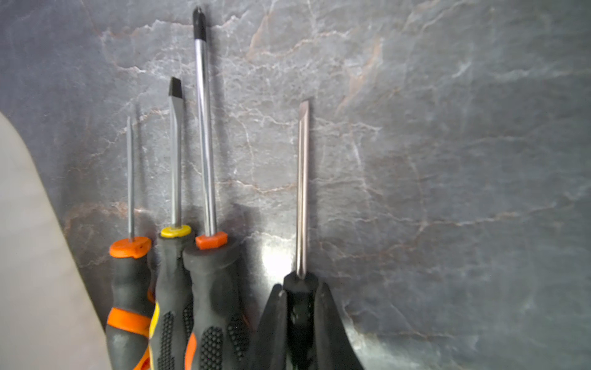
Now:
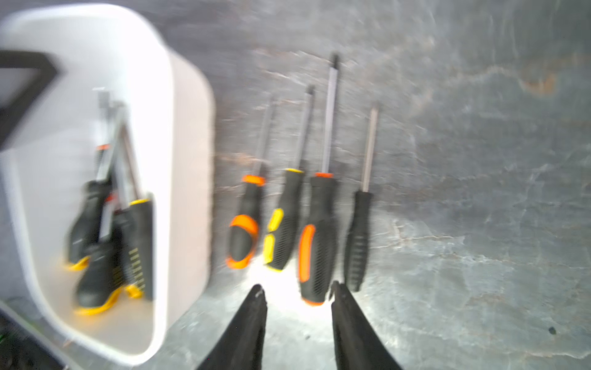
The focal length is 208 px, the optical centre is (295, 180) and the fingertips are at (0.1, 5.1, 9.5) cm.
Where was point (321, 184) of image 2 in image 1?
[201, 264]
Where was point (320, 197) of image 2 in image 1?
[203, 287]
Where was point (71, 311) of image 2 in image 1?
out of view
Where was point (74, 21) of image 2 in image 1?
out of view
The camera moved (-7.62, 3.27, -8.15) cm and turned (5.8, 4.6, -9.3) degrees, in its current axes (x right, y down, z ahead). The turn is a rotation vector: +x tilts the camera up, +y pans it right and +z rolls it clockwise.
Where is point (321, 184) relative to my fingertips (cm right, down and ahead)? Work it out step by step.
In image 1: (201, 264)
Lens distortion: small
With the camera's turn undone = (201, 264) rotated by (-5.8, -4.6, 9.3) degrees = (160, 274)
Disparity in x = 160 - 321 = -161 px
Pixels from centre = 160 - 295 = -135 px
Depth = (focal length * move right - pixels from centre * move ahead) / disparity = (208 * (-7.62) - (-135) * (-8.15)) / (-161) = (-1584.96 - 1100.25) / (-161) = -2685.21 / (-161) = 16.7 cm
Right of the camera = (x - centre x) * depth / focal length = (321 - 295) * 16.7 / 208 = 2.1 cm
Down from the camera = (y - centre y) * depth / focal length = (184 - 180) * 16.7 / 208 = 0.3 cm
From the fingertips = (right, down, depth) - fingertips = (2.1, 0.3, 16.7) - (0.1, 5.1, 9.5) = (2.0, -4.8, 7.2) cm
Is that point where the fingertips would close? no
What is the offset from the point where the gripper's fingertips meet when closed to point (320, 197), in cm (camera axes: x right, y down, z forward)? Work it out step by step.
In image 1: (203, 287)
Lens distortion: small
With the camera's turn undone = (203, 287) rotated by (-5.8, -4.6, 9.3) degrees = (156, 301)
Disparity in x = 156 - 320 = -164 px
Pixels from centre = 156 - 295 = -139 px
Depth = (focal length * move right - pixels from centre * move ahead) / disparity = (208 * (-7.62) - (-139) * (-8.15)) / (-164) = (-1584.96 - 1132.85) / (-164) = -2717.81 / (-164) = 16.6 cm
Right of the camera ≈ 2.0 cm
Down from the camera ≈ 1.2 cm
From the fingertips = (right, down, depth) - fingertips = (2.0, 1.2, 16.6) - (0.1, 5.1, 9.5) = (1.9, -3.9, 7.1) cm
Is that point where the fingertips would close? no
